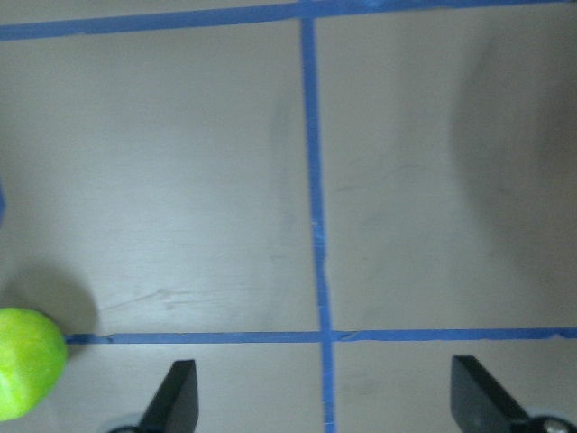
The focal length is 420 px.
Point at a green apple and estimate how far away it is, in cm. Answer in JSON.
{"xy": [32, 345], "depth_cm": 31.4}
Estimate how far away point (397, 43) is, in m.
0.268
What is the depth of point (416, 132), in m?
0.283
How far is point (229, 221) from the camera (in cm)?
31.0
